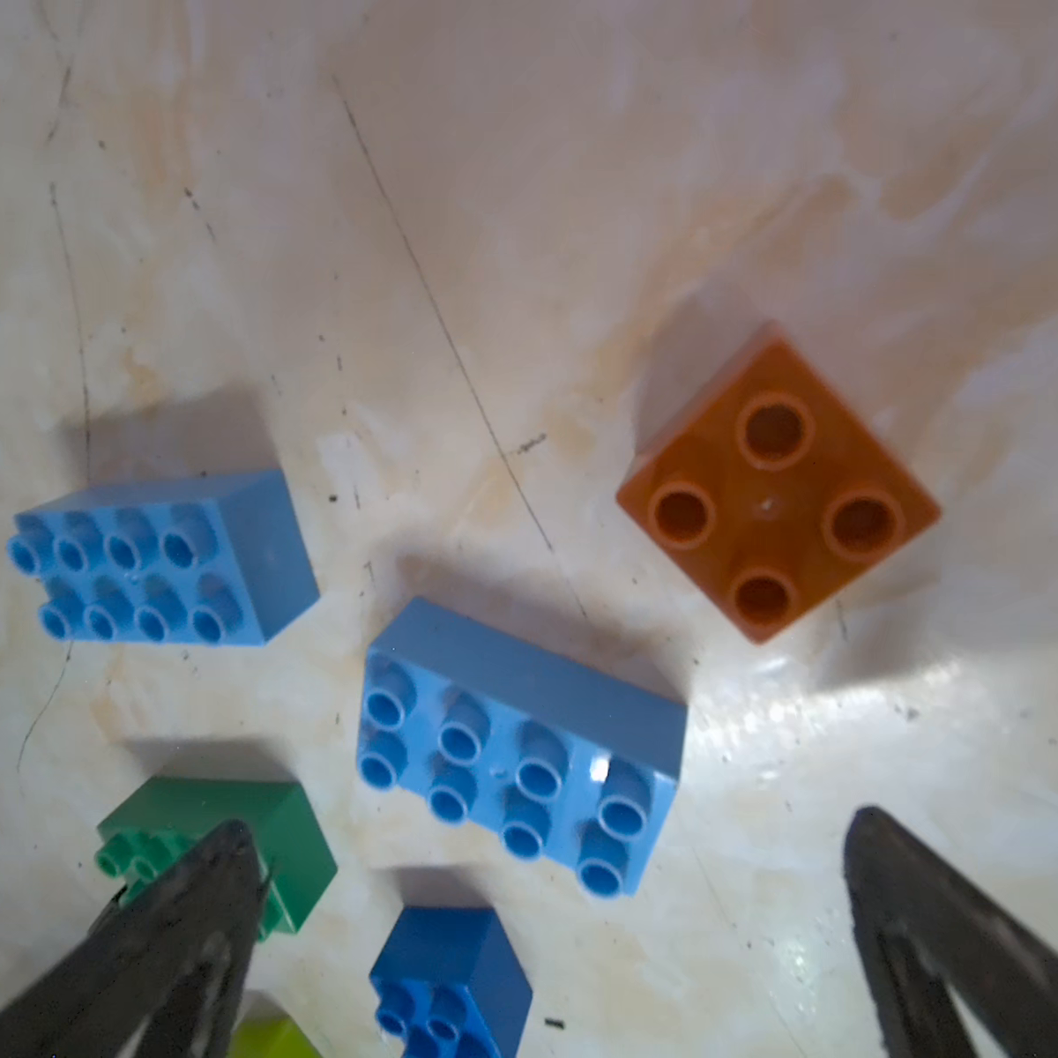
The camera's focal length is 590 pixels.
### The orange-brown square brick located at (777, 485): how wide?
around 31 mm

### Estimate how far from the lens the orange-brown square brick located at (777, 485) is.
around 82 mm

